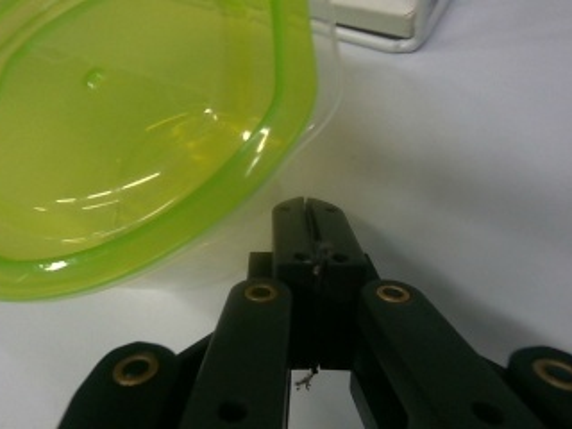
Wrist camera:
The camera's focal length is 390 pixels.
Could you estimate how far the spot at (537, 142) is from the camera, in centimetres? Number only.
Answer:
12.0
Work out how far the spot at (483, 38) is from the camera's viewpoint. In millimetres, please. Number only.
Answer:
139
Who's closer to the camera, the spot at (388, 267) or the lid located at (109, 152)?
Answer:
spot at (388, 267)
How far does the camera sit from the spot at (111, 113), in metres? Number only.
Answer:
0.163
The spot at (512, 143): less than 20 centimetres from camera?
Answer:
yes
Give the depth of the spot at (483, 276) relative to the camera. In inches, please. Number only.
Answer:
4.3
